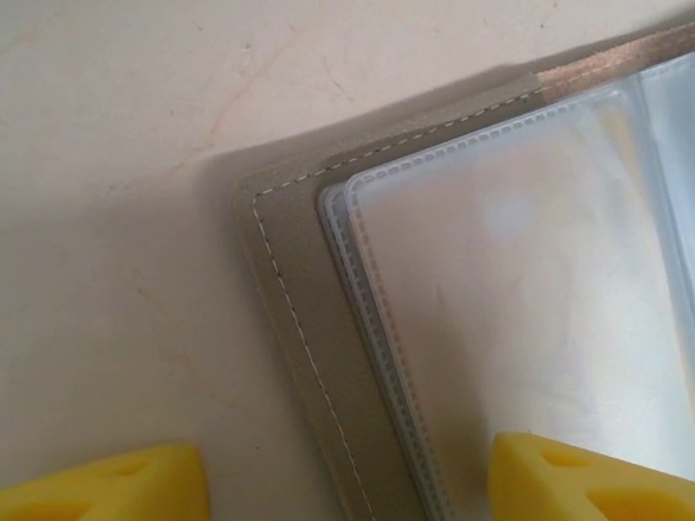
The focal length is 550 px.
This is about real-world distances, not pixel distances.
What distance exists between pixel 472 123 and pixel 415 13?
0.022 metres

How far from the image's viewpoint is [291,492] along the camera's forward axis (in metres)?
0.096

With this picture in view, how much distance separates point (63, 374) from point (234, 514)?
0.037m

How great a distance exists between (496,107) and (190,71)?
5.4 cm

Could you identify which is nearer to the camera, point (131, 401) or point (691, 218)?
point (131, 401)

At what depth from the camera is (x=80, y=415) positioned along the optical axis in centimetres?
8.5

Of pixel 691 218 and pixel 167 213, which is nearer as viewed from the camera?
pixel 167 213

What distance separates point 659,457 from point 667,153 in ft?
0.199

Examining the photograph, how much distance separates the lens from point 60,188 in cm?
8.1

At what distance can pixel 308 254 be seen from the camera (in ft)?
0.305

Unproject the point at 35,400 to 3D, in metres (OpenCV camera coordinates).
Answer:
(-0.048, 0.022, 0.083)

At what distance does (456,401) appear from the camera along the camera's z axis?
10.2cm

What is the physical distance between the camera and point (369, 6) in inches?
3.63

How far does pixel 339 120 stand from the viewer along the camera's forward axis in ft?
0.304

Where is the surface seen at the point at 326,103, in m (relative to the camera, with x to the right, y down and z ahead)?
(-0.004, -0.026, 0.092)

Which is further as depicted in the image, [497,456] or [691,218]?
[691,218]

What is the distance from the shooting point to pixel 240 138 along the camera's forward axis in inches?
3.47

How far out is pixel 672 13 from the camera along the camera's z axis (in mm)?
110

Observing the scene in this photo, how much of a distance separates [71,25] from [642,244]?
107 millimetres

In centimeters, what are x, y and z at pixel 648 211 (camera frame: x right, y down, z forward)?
(5.8, -1.0, 10.7)
